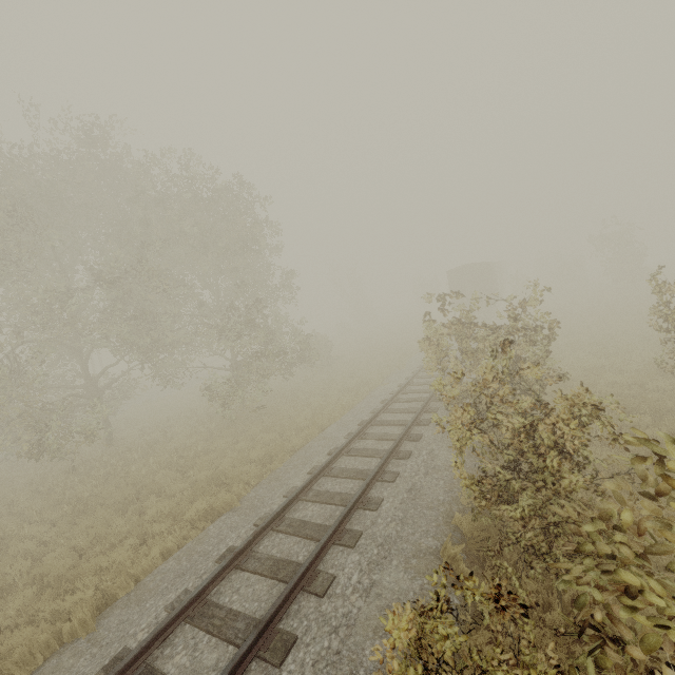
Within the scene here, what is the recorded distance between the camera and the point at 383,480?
7.94m

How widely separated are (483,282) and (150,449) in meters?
26.3

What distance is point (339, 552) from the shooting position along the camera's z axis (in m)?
6.05

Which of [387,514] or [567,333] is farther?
[567,333]

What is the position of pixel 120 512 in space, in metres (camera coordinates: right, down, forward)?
(-6.55, 5.27, 10.20)

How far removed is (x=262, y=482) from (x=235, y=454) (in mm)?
3123

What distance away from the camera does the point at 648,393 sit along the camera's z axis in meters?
10.6

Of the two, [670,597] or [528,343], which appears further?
[528,343]

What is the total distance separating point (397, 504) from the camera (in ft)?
23.2

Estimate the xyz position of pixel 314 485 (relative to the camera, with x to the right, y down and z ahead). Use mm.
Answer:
(-568, 3711, 8453)

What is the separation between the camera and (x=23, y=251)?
36.6 feet

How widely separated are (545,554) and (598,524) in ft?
6.03

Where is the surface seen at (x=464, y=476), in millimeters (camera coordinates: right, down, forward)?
(1689, 1843, 4484)

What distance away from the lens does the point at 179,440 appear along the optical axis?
14508 millimetres

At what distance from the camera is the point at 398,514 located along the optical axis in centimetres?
684

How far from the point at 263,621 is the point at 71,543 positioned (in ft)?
24.3

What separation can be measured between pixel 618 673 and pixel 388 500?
187 inches

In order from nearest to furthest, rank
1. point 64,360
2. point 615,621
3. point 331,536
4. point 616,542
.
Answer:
point 615,621
point 616,542
point 331,536
point 64,360

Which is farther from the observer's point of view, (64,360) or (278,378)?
(278,378)

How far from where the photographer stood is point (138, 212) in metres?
14.1

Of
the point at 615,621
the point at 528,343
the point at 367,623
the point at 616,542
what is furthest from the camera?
the point at 528,343

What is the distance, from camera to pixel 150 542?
329 inches

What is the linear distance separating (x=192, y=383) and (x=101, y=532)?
23.8m
